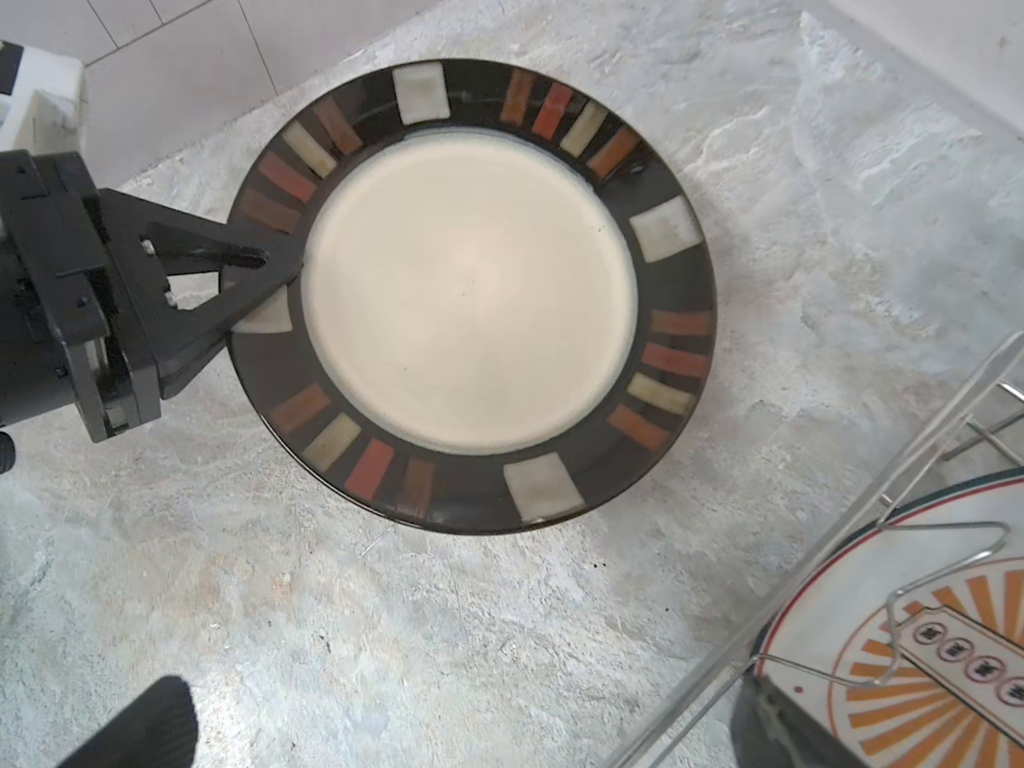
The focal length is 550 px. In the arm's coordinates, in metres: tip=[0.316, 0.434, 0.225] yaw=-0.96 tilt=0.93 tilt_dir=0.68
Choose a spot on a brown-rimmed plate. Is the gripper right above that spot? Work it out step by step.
Brown-rimmed plate: at (469, 293)
Spot straight below the gripper: (477, 696)
Offset right in the picture ≈ 0.003 m
Offset up in the picture ≈ 0.158 m
Picture right, in the arm's axes = (cos(yaw), sin(yaw)) = (cos(-0.96), sin(-0.96)) = (0.574, -0.819)
Picture up, in the arm's axes = (-sin(yaw), cos(yaw)) = (0.819, 0.574)
Move = offset right × picture right + offset up × picture up = 0.003 × (0.574, -0.819) + 0.158 × (0.819, 0.574) = (0.131, 0.088) m
Target = tip + move = (0.316, 0.434) + (0.131, 0.088) = (0.447, 0.522) m
Distance to move = √(0.131² + 0.088²) = 0.158 m
Lined up (within 0.02 m)? 0.158 ≥ 0.02, so no
